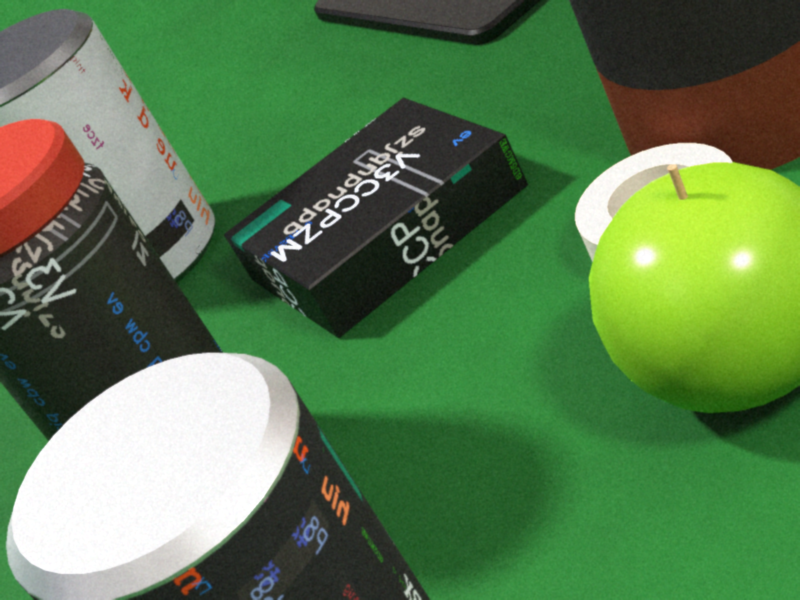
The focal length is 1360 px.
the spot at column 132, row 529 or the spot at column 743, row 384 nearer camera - The spot at column 132, row 529
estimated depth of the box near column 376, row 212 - 50 cm
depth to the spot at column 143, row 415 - 28 cm
